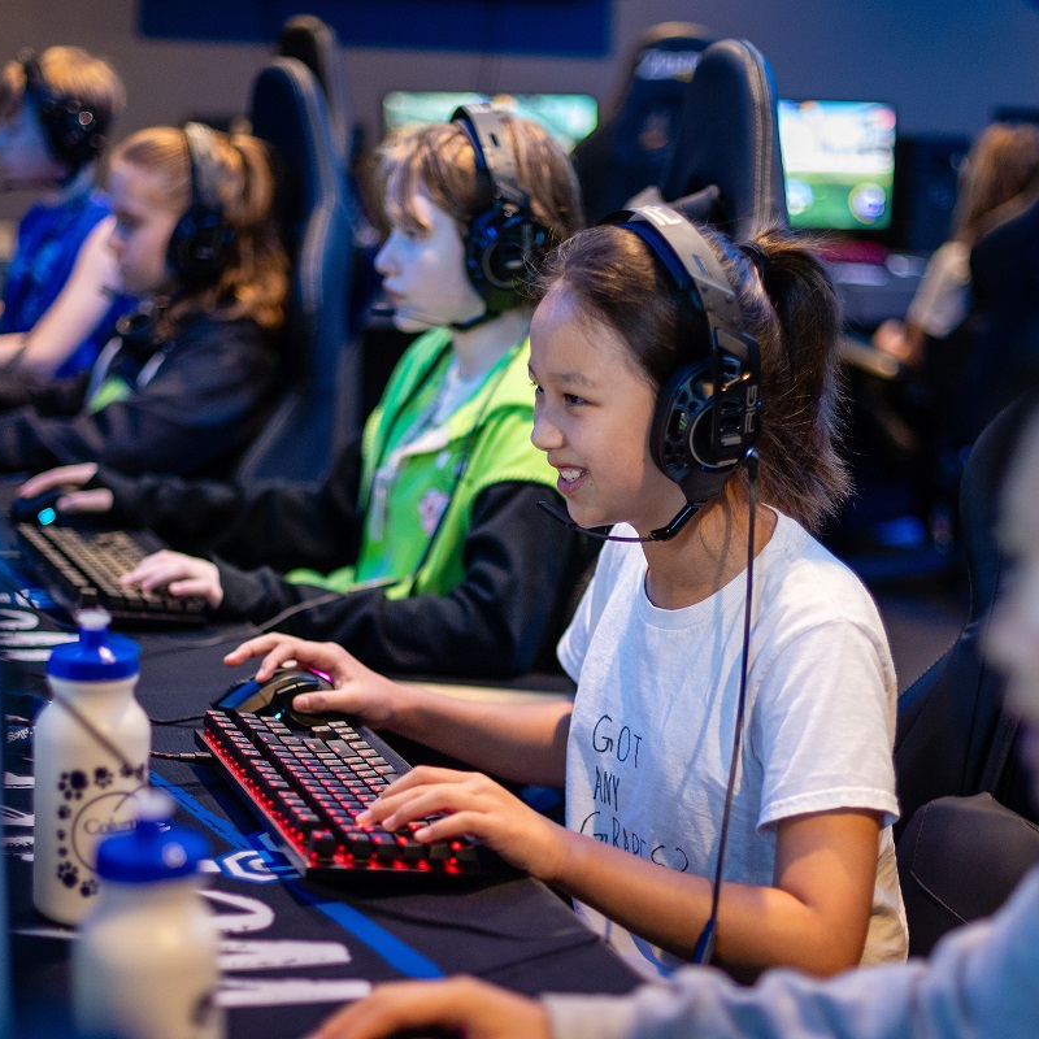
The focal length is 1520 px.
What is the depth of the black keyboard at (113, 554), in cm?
177.7
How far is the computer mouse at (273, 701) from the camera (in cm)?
132.0
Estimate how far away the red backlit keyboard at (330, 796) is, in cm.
113.2
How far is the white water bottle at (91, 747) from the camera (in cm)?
90.6
